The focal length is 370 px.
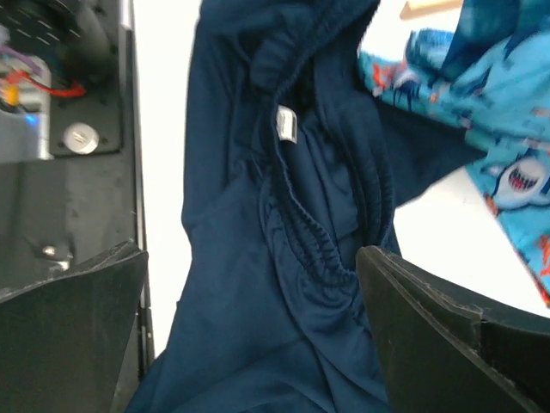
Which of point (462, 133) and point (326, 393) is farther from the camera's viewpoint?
point (462, 133)

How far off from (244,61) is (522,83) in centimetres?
22.4

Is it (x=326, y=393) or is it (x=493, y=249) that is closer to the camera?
(x=326, y=393)

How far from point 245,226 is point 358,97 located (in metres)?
0.15

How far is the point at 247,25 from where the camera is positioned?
1.058 ft

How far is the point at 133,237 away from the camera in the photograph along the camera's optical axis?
32.9cm

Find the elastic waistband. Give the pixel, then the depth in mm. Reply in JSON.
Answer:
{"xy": [308, 225], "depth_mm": 286}

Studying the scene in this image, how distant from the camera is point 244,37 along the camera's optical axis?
1.072 feet

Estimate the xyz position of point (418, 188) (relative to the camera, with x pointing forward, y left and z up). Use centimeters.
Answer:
(34.8, -13.1, 1.6)

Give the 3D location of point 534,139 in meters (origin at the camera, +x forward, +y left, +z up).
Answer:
(0.258, -0.175, 0.045)

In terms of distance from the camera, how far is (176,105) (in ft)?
1.19

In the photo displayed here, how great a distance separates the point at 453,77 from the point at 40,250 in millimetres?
391

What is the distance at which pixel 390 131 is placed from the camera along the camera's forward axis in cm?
33.7

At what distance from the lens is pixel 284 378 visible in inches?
11.11

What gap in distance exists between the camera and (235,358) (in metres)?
0.29

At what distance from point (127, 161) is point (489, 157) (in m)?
0.34

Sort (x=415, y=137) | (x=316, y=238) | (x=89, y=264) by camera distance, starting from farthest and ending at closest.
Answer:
1. (x=415, y=137)
2. (x=316, y=238)
3. (x=89, y=264)

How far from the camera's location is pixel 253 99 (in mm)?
338
